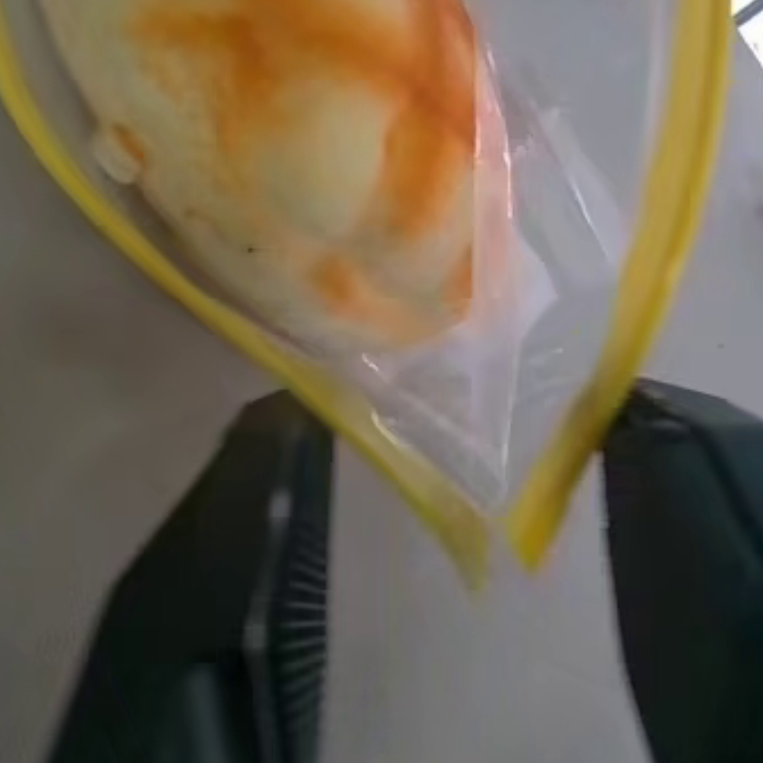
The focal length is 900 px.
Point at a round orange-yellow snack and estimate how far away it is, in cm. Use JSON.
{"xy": [253, 10], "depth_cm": 9.9}
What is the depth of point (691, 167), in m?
0.095
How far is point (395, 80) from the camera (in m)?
0.103
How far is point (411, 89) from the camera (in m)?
0.105
